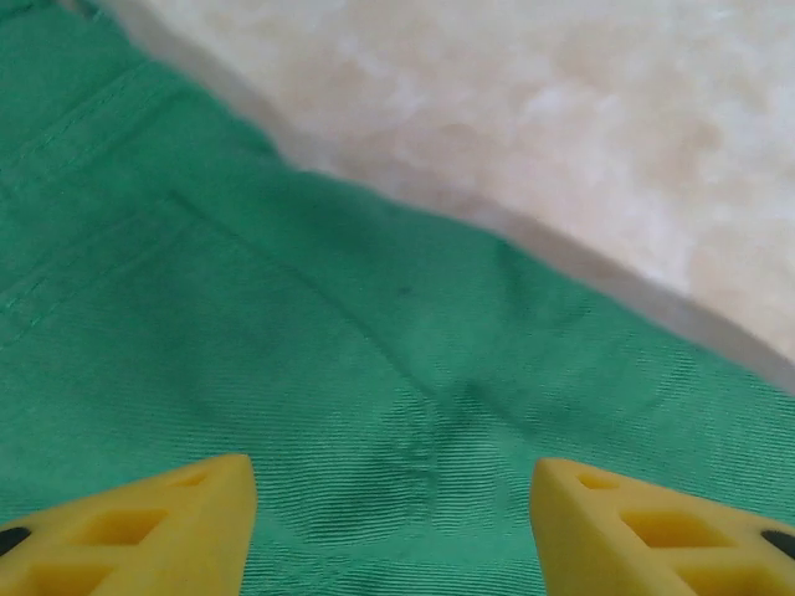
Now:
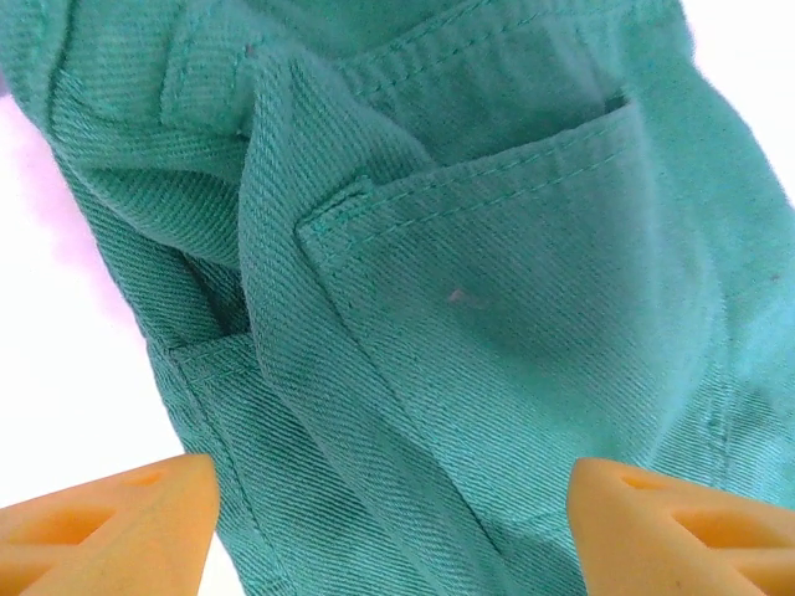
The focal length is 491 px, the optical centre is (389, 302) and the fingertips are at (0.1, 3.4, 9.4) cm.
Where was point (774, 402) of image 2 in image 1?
[484, 399]
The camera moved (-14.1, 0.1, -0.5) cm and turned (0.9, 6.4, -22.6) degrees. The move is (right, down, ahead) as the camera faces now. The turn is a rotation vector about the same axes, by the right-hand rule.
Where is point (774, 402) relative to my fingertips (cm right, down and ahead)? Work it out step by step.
Match in image 1: (484, 399)
Lens distortion: small
Without the rotation = (484, 399) rotated by (-0.9, -6.4, 22.6) degrees = (384, 424)
Disparity in x = 384 - 774 = -390 px
Pixels from centre = 384 - 389 = -5 px
Depth = (focal length × move right - pixels from centre × move ahead) / disparity = (491 × (-14.1) - (-5) × (-0.5)) / (-390) = (-6923.1 - 2.5) / (-390) = -6925.6 / (-390) = 17.8 cm
Right of the camera ≈ 14.2 cm
Down from the camera ≈ 3.7 cm
Offset = (right, down, depth) - fingertips = (14.2, 3.7, 17.8) - (0.1, 3.4, 9.4) = (14.1, 0.3, 8.4) cm
Between the fingers? no
